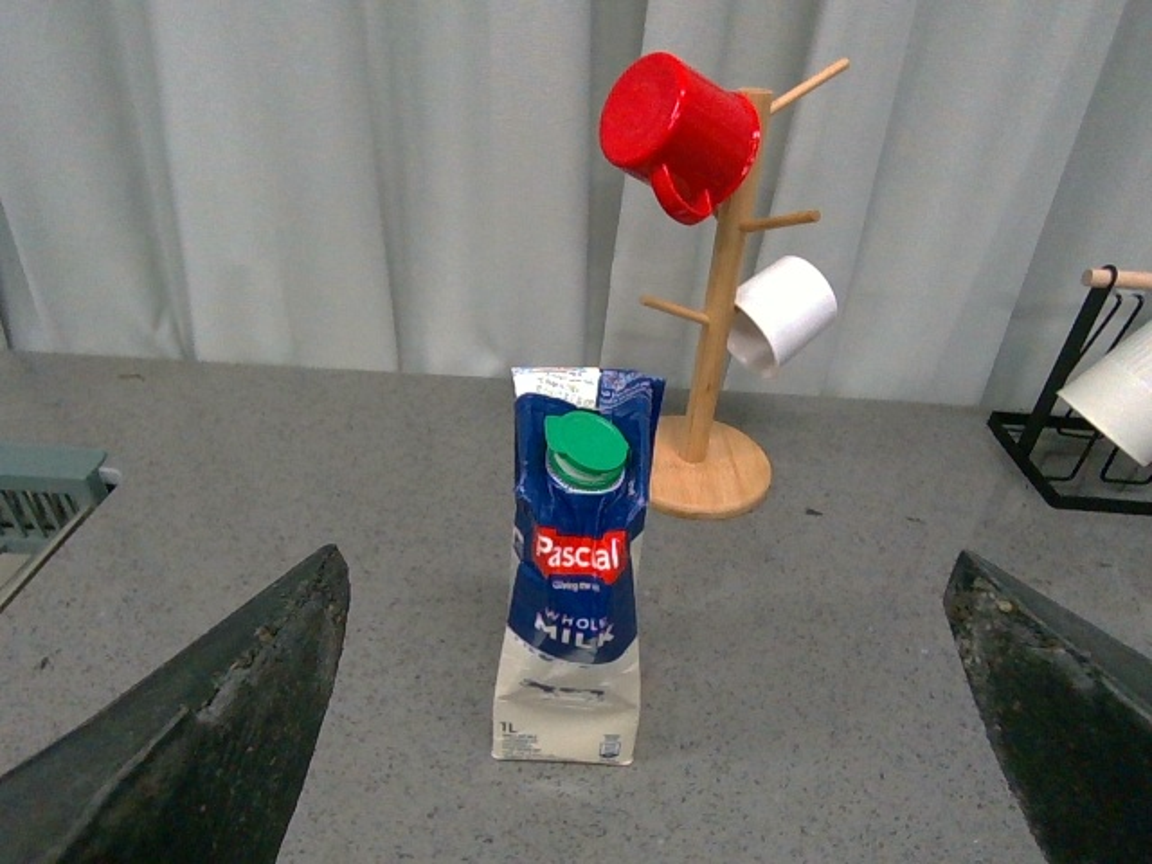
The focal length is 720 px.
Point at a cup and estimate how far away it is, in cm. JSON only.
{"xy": [681, 134], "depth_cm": 39.1}
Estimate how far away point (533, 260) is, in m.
0.644
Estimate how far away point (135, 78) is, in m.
0.588
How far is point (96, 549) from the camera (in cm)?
49.0
